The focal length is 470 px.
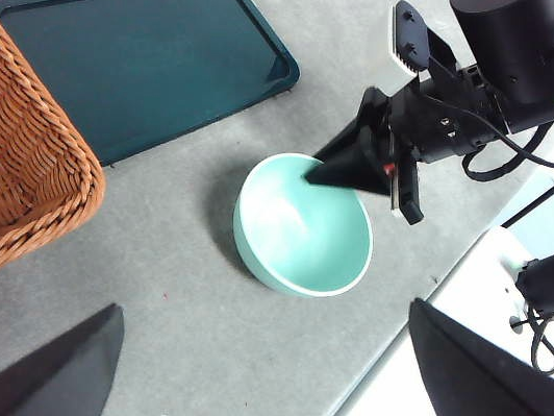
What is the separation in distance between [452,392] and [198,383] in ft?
0.876

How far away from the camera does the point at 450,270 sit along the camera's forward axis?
50.6 cm

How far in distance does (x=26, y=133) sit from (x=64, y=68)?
0.101 meters

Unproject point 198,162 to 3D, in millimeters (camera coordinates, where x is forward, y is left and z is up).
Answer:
(413, 69, 40)

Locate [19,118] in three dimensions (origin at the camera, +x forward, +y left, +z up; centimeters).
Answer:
(30.6, 16.8, 5.8)

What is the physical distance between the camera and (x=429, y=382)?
11.0cm

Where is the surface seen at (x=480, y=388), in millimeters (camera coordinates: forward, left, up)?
(88, -37, -33)

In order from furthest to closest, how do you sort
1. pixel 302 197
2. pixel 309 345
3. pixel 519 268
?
pixel 519 268
pixel 302 197
pixel 309 345

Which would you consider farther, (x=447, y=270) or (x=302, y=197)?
(x=447, y=270)

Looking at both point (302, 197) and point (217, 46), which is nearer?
point (302, 197)

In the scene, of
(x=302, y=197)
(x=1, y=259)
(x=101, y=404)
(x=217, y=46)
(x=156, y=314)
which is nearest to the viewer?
(x=101, y=404)

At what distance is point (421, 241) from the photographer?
1.652 feet

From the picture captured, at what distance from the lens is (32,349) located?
0.296 meters

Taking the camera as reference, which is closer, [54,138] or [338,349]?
[54,138]

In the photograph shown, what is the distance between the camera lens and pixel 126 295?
1.104ft

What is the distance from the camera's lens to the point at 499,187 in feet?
2.011

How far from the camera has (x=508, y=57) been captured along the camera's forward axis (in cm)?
27.6

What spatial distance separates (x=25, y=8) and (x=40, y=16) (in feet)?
0.039

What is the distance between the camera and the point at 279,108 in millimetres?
487

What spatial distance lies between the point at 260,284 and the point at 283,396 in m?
0.087

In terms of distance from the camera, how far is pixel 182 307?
1.156 feet

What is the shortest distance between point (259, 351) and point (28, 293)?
0.169 m

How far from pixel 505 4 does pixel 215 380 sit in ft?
0.976
